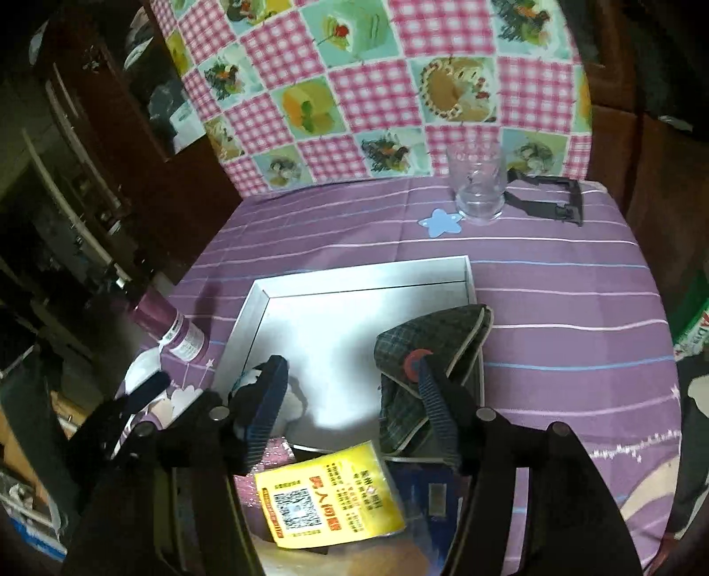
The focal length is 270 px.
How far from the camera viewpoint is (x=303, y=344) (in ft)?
1.00

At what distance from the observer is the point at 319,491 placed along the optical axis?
5.79 inches

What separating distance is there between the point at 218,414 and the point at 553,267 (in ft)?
1.10

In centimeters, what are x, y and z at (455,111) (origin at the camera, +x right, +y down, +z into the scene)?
(15.5, -26.9, 31.9)

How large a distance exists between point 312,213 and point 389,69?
29.7 cm

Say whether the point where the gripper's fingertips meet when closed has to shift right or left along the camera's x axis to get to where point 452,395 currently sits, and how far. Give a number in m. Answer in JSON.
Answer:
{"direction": "right", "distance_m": 0.034}

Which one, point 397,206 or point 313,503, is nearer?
point 313,503

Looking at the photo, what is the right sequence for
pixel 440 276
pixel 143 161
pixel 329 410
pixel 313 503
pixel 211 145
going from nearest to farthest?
1. pixel 313 503
2. pixel 329 410
3. pixel 440 276
4. pixel 211 145
5. pixel 143 161

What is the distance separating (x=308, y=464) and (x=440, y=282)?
0.741 ft

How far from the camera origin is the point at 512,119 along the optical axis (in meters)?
0.29

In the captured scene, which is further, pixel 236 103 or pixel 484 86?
pixel 236 103

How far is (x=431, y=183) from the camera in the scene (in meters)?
0.43

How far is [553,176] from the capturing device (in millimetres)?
326

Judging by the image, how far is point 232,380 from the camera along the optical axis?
0.29 metres

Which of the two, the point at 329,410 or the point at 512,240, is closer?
the point at 329,410

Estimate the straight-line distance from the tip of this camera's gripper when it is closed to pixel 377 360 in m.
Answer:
0.09

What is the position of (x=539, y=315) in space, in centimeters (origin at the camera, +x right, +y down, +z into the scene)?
(19.0, 2.3, 22.6)

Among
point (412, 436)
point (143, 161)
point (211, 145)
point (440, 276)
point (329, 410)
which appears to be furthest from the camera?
point (143, 161)

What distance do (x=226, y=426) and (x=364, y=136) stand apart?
1.531ft

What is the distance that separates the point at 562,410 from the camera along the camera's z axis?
0.16 metres

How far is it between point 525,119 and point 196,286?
2.141ft

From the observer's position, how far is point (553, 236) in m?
0.28

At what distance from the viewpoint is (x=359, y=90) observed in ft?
1.09

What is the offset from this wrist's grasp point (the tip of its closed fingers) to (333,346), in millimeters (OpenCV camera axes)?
(-21, 22, 161)

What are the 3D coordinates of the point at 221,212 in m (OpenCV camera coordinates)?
(-0.401, -0.249, 0.753)

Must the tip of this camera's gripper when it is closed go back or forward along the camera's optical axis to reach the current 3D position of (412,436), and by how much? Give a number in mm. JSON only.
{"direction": "forward", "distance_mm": 44}

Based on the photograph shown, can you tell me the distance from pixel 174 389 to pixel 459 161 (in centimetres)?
50.6
